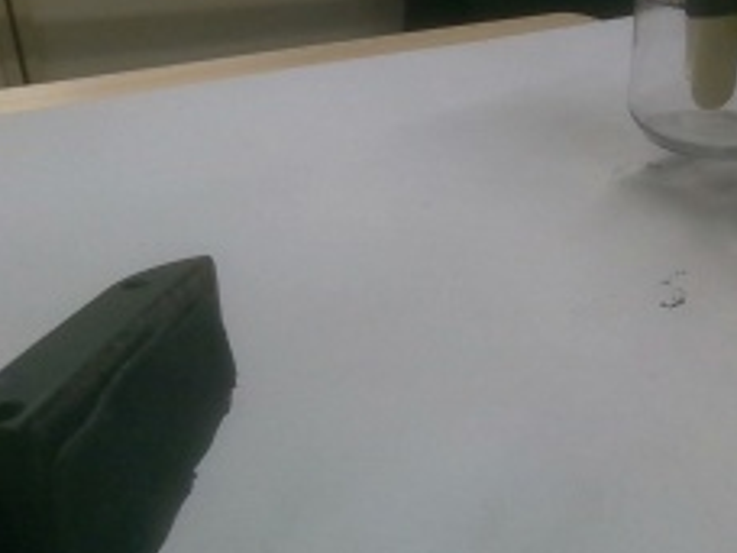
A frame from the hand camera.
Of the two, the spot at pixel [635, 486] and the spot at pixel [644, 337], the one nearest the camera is the spot at pixel [635, 486].
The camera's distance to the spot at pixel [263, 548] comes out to 0.18m.
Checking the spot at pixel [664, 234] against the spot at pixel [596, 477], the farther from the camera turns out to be the spot at pixel [664, 234].
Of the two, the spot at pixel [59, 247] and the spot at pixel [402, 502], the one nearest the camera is the spot at pixel [402, 502].
